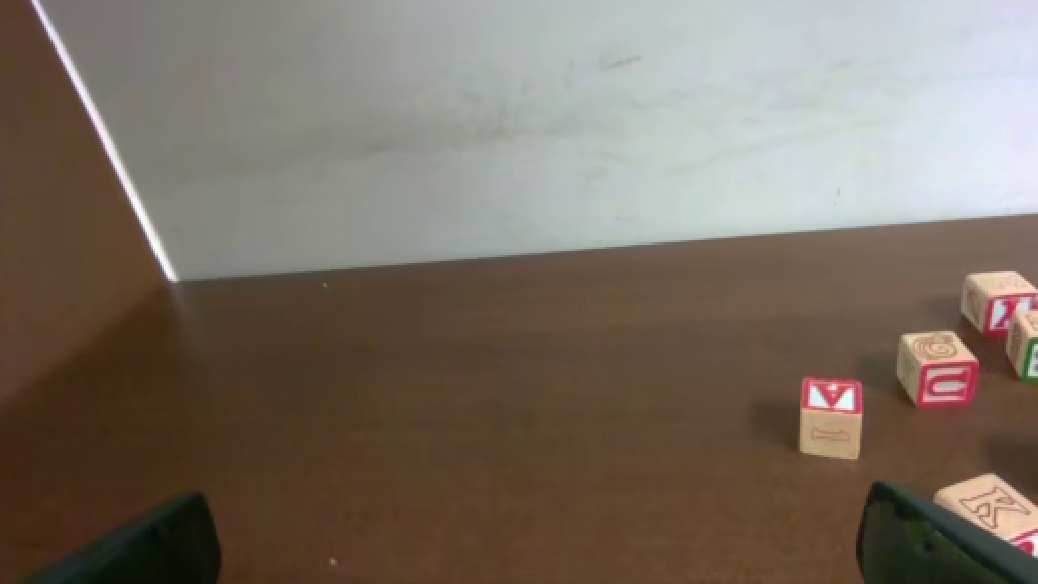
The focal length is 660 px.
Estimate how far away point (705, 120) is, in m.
0.575
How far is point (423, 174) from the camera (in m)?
0.639
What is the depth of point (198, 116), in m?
0.644
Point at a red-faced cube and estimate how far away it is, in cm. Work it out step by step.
Position in the image: (938, 366)
Edges: (938, 332), (938, 407)
Size in the image = 407 - 332 = 75 px
Real size ~ 4.3 cm
Depth = focal length * real size / size in the image = 660 * 4.3 / 75 = 37.8 cm
